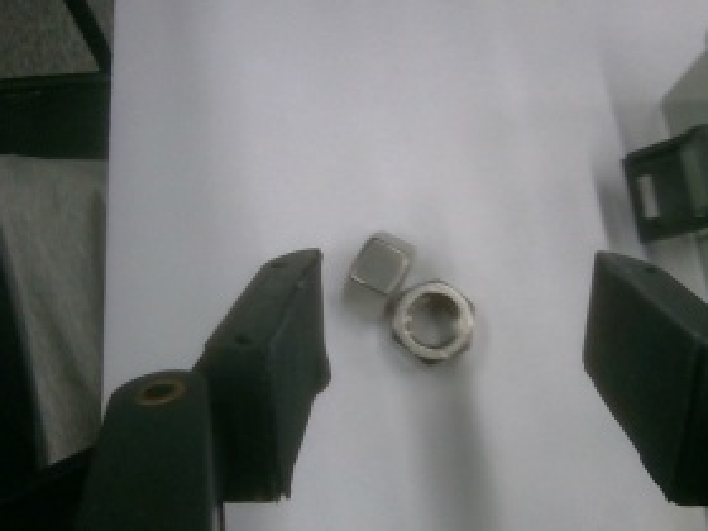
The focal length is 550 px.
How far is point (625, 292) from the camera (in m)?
0.09
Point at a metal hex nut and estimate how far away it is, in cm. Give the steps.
Location: (436, 299)
Edge pixels: (393, 321), (474, 321)
Apparent span = 474 - 393 = 81 px
Actual span ≈ 2.1 cm
Depth = focal length · actual span / apparent span = 550 · 2.1 / 81 = 14.3 cm
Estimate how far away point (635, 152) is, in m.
0.16
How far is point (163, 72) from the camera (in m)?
0.17
